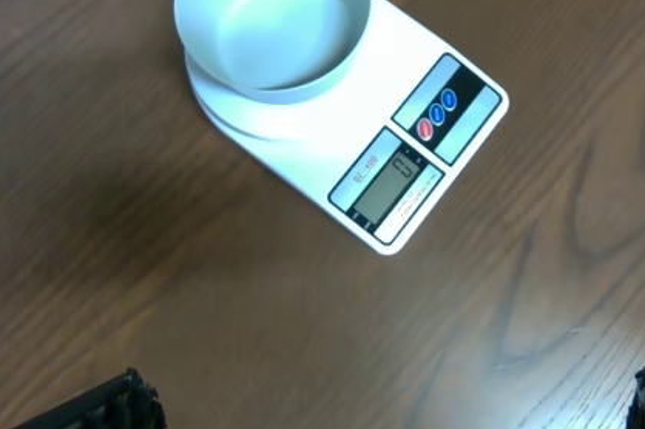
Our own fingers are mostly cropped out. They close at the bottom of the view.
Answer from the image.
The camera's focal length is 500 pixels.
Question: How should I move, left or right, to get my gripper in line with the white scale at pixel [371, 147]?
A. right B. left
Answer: B

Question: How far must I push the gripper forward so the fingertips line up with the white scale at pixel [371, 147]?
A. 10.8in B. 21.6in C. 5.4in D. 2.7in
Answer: A

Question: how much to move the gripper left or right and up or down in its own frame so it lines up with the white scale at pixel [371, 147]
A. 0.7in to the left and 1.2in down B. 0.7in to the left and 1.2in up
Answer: A

